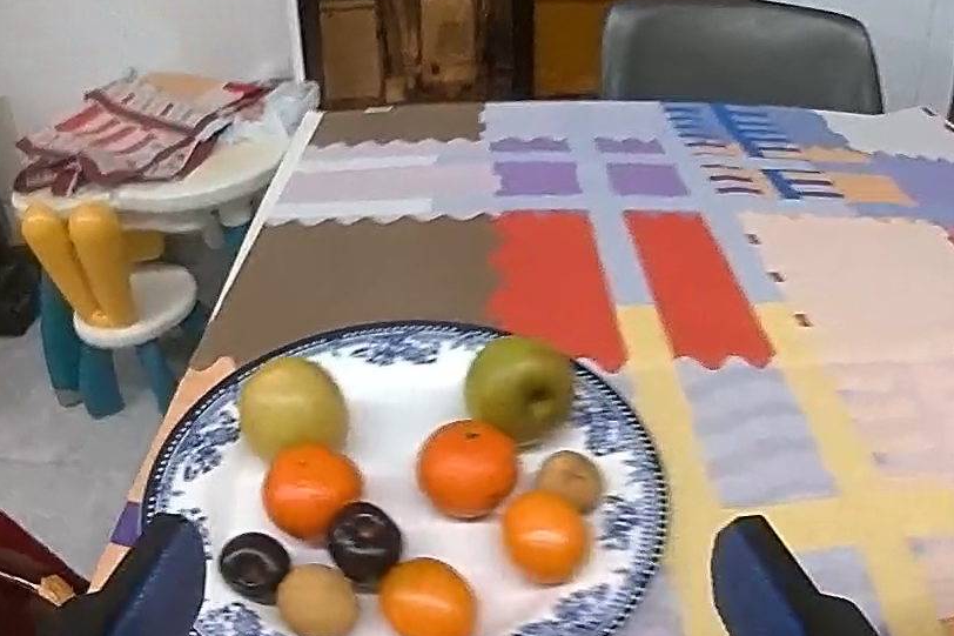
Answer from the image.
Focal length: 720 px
Next: the small dark fruit at (364, 540) or the blue-patterned white plate, which is closer to the camera? Use a full sentence.
Answer:
From the camera's viewpoint, the closer of the small dark fruit at (364, 540) and the blue-patterned white plate is the small dark fruit.
How wide is the small dark fruit at (364, 540), for grasping purposes? Use a full sentence.
Answer:
The width across the small dark fruit at (364, 540) works out to 0.027m.
